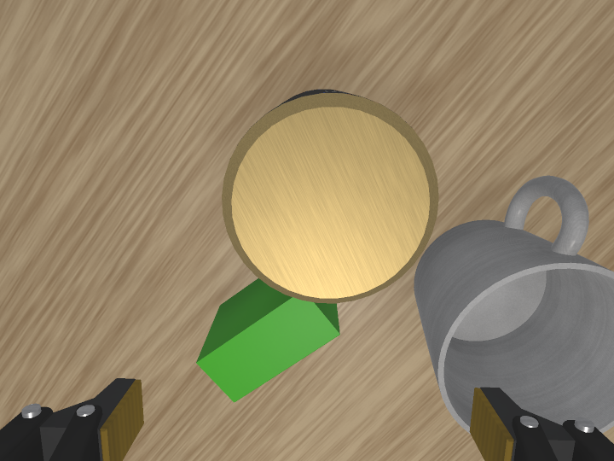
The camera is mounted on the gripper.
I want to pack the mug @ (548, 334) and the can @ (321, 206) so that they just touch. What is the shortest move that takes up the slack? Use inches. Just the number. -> 1.5
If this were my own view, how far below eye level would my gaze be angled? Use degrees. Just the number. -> 72
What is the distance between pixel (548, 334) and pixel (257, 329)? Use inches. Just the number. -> 6.6
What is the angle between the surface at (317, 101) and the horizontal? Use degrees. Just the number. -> 45
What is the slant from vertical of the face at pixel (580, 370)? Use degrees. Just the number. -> 5
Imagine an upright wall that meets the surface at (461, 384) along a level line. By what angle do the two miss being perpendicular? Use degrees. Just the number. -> 85
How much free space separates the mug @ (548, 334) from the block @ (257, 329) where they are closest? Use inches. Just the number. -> 1.7
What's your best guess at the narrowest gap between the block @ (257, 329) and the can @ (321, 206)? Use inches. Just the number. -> 0.7
